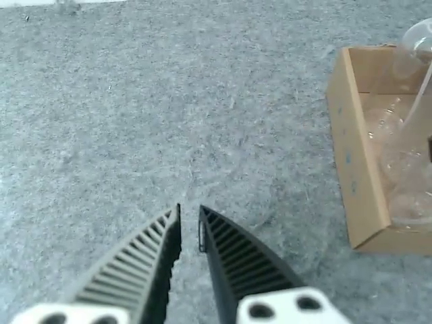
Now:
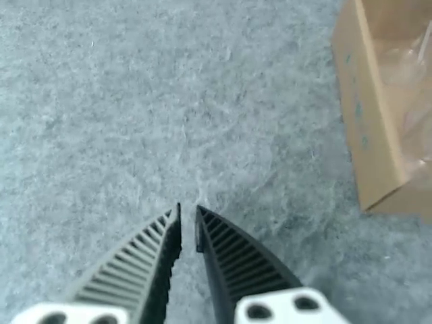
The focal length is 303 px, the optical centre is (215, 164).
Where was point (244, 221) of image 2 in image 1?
hidden
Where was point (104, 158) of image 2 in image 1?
[117, 192]
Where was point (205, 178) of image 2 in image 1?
hidden
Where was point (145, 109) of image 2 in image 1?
[155, 149]
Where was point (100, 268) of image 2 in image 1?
on the gripper
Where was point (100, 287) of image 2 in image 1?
on the gripper
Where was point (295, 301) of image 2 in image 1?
on the gripper
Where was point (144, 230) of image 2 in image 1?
on the gripper
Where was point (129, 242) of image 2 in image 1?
on the gripper
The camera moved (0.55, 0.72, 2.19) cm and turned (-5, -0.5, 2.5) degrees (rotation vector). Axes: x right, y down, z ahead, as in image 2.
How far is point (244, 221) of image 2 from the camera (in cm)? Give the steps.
Match in image 1: hidden, so can't triangulate
Depth by eye ≈ 20.1 cm
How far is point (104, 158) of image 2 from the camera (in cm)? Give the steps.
Match in image 1: (117, 192)
Lens distortion: small
Without the rotation = (117, 192) rotated by (5, 0.5, -2.5) degrees = (121, 170)
Shift in x = 121 - 104 = 17 px
Pixels from centre = 121 - 215 = -94 px
Depth = (focal length × move right - pixels from centre × move ahead) / shift = (303 × 0.55 - (-94) × 2.19) / 17 = (166.65 - (-205.86)) / 17 = 372.51 / 17 = 21.9 cm
